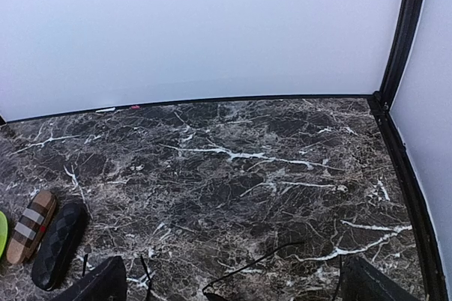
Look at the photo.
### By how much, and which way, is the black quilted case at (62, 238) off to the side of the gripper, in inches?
10.5 in left

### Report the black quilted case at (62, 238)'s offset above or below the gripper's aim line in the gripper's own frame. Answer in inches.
7.2 in down

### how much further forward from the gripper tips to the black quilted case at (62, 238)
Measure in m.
About 0.164 m

